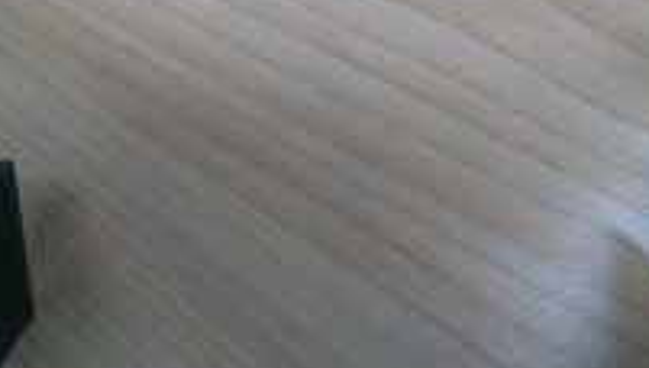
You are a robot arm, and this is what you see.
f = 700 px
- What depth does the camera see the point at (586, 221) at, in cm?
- about 13 centimetres
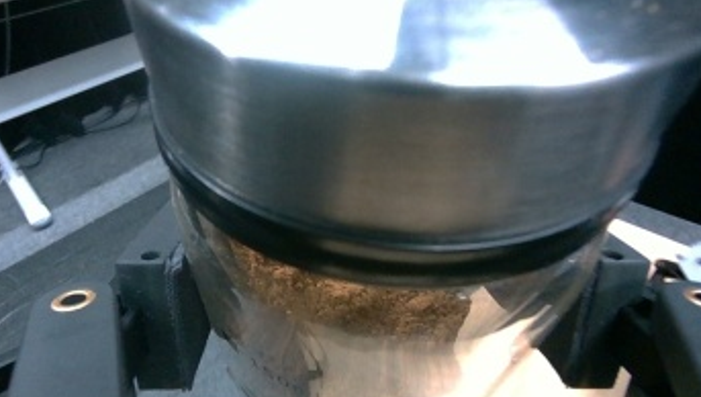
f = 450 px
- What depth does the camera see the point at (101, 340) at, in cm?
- about 6 centimetres
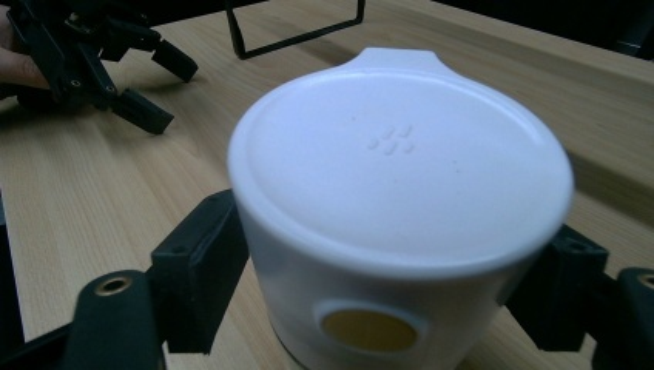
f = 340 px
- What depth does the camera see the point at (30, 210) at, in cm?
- about 18 centimetres
